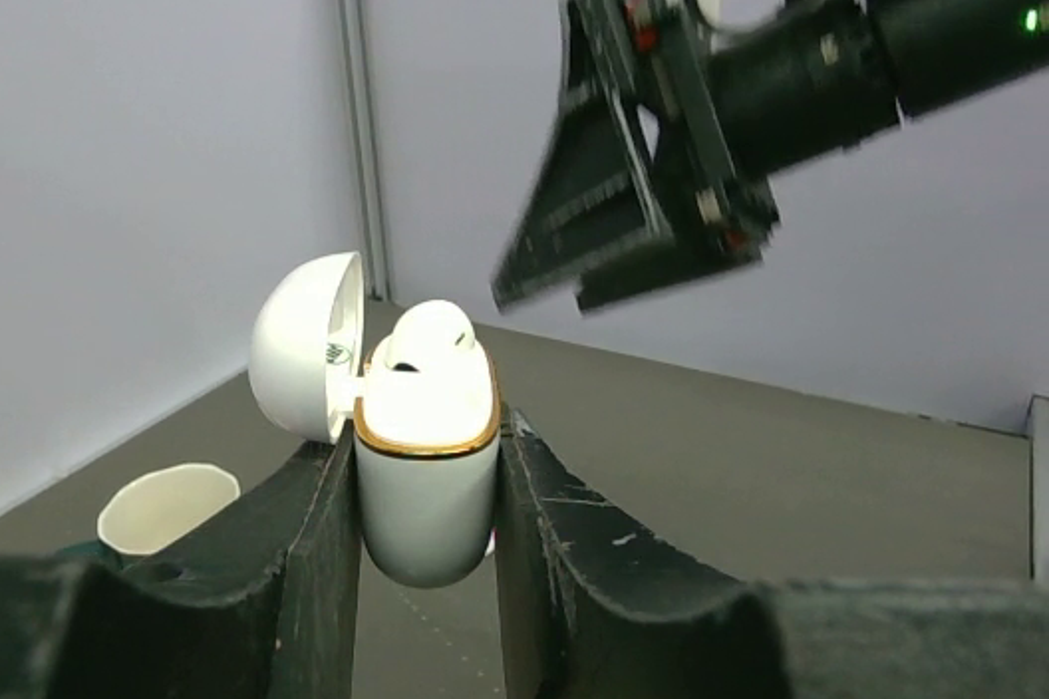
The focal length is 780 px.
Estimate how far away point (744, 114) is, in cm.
27.8
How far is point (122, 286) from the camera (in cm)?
75.0
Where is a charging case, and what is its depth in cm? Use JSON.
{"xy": [428, 423], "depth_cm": 11.5}
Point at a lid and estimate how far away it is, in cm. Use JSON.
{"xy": [308, 326], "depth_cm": 11.6}
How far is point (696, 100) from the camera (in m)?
0.28
